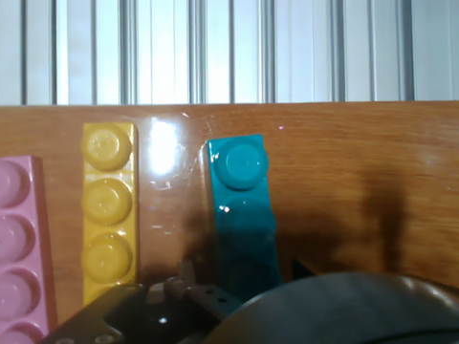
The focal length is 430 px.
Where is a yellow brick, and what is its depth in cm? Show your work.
Location: (109, 138)
Endpoints: (83, 213), (137, 213)
Size in pixels = 137 - 83 = 54 px
Physical size ≈ 3.3 cm
Depth = focal length × physical size / size in pixels = 430 × 3.3 / 54 = 26.3 cm
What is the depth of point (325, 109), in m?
0.277
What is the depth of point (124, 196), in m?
0.242
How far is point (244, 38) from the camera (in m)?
0.280
